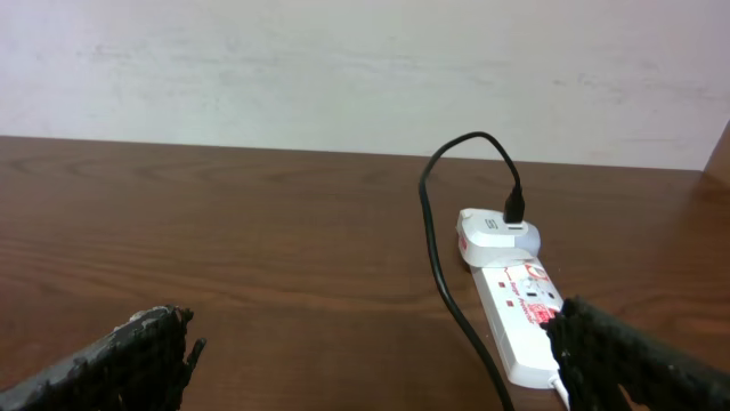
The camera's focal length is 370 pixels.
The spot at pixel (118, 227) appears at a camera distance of 0.417 m.
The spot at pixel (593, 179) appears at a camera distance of 0.570 m.
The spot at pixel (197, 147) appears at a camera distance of 0.620 m.
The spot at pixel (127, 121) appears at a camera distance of 0.607 m.
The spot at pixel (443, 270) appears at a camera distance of 0.375 m.
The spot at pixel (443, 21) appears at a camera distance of 0.522 m.
